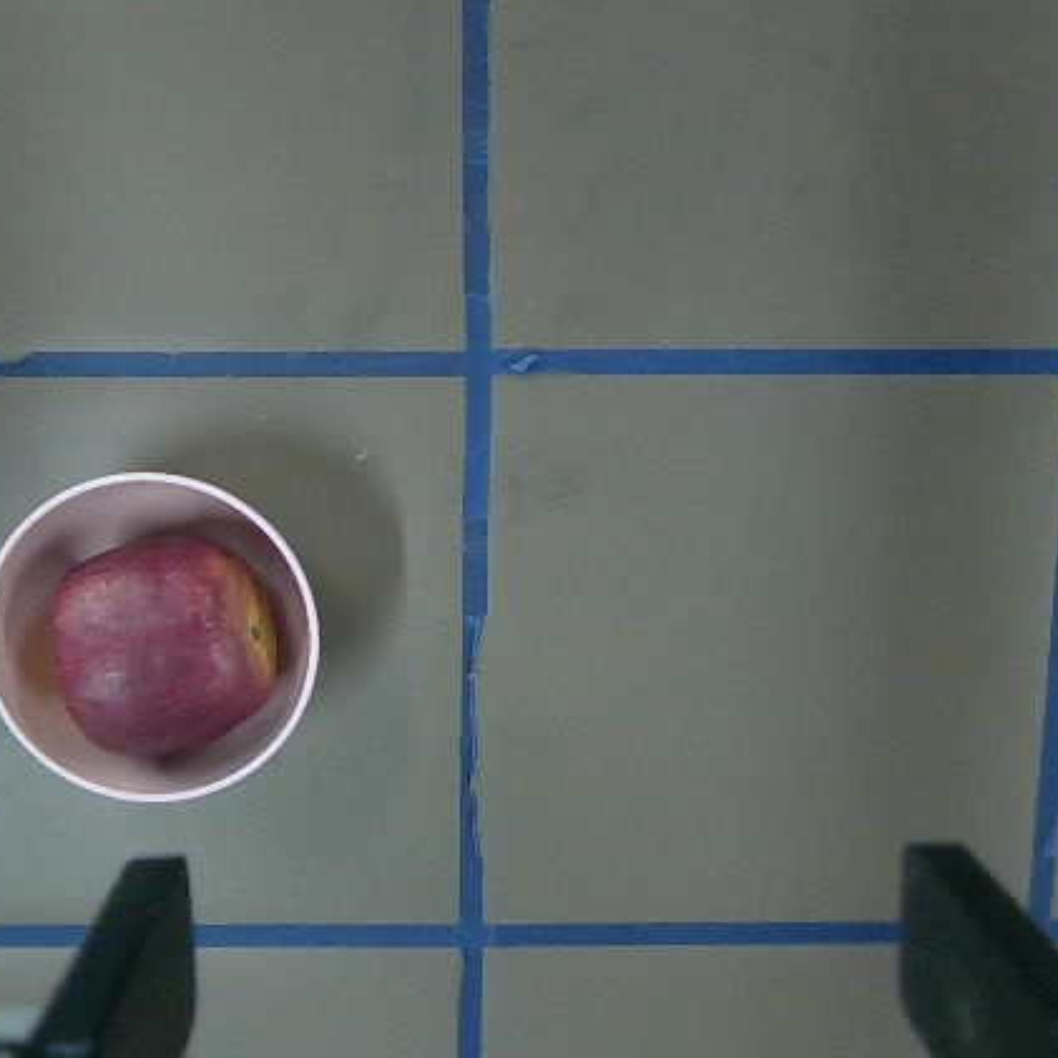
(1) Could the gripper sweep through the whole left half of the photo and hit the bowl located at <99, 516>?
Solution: Yes.
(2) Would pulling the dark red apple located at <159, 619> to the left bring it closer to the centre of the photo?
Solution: No.
